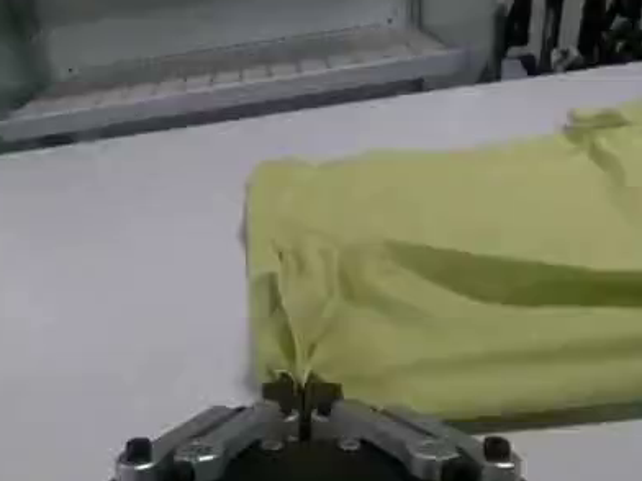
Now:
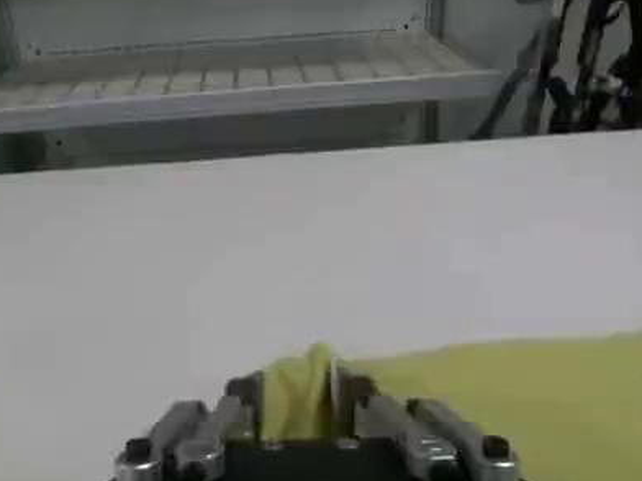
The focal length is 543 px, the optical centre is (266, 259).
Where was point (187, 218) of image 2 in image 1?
[202, 157]
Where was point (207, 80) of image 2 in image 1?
[215, 79]
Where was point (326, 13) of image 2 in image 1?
[318, 16]
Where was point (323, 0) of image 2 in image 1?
[314, 4]
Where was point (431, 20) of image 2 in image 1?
[412, 14]
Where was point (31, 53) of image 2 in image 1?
[65, 71]
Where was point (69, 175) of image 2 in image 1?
[115, 143]
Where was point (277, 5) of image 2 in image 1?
[274, 12]
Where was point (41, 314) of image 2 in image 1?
[110, 212]
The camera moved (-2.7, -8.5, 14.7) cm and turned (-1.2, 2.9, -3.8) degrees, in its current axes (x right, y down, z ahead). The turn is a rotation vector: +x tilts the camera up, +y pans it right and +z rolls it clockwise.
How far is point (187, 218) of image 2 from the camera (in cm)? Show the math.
Same point in image 1: (202, 157)
Lens distortion: small
With the camera's turn undone = (202, 157) rotated by (1.2, -2.9, 3.8) degrees = (181, 139)
Parallax in y = 139 - 218 = -79 px
Pixels from centre = 139 - 259 = -120 px
Depth = (focal length × move down - pixels from centre × move ahead) / parallax = (543 × (-8.5) - (-120) × 14.7) / (-79) = (-4615.5 - (-1764)) / (-79) = -2851.5 / (-79) = 36.1 cm
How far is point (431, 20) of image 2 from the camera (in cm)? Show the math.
Same point in image 1: (412, 14)
Lens distortion: small
With the camera's turn undone = (412, 14) rotated by (1.2, -2.9, 3.8) degrees = (400, 13)
Parallax in x = 400 - 431 = -31 px
Pixels from centre = 400 - 266 = 134 px
Depth = (focal length × move right - pixels from centre × move ahead) / parallax = (543 × (-2.7) - 134 × 14.7) / (-31) = (-1466.1 - 1969.8) / (-31) = -3435.9 / (-31) = 110.8 cm
